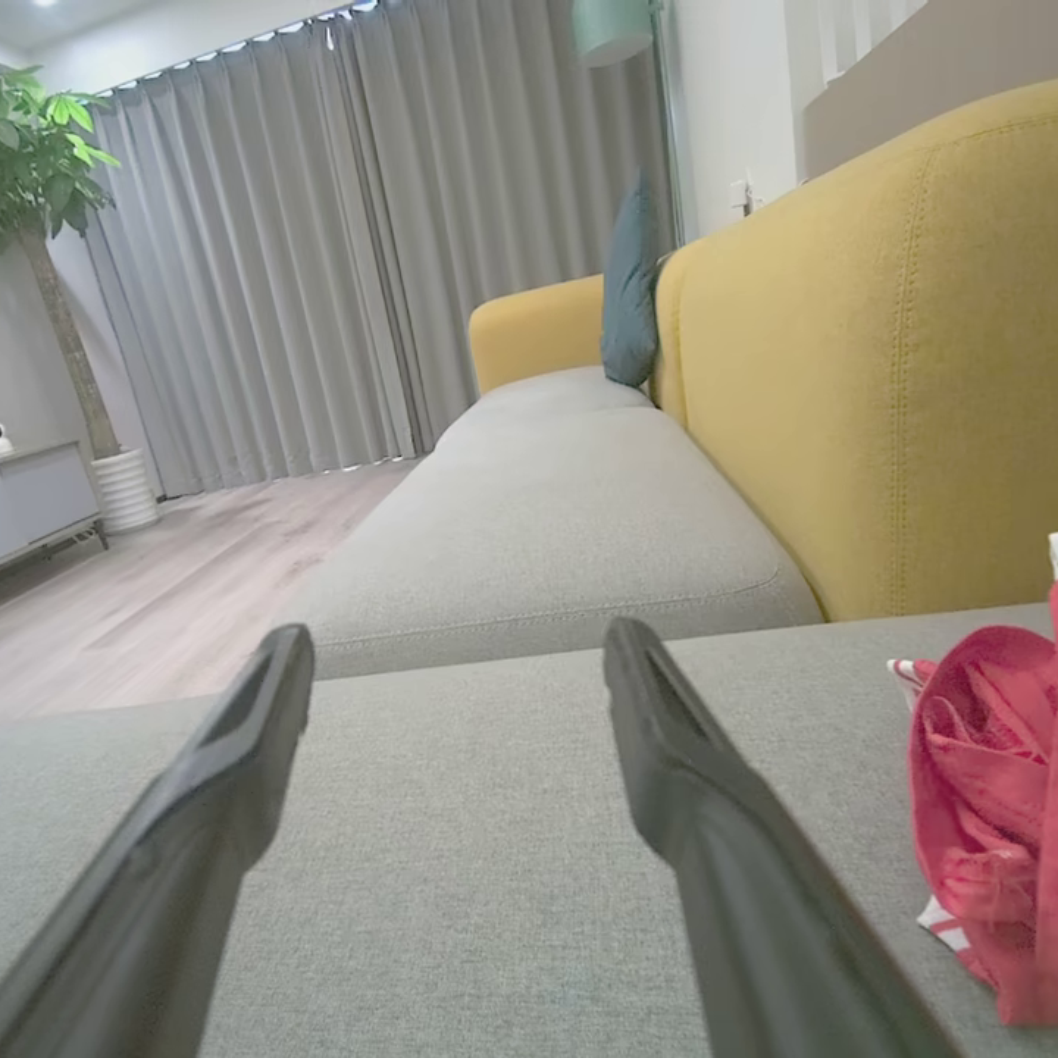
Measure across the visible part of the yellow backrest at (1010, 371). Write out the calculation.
Actual size ≈ 30.5 cm
Edge pixels: (957, 110), (1045, 536)
Size in pixels = √((1045 − 957)² + (536 − 110)²) = 435 px
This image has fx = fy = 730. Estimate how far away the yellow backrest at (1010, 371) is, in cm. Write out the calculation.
Distance from the camera = focal length × actual size / size in pixels = 730 × 30.5 / 435 = 51.2 cm
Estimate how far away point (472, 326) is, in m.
2.946
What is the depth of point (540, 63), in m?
3.281
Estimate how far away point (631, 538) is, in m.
0.736
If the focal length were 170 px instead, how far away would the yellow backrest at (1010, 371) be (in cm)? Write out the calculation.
Distance from the camera = focal length × actual size / size in pixels = 170 × 30.5 / 435 = 11.9 cm
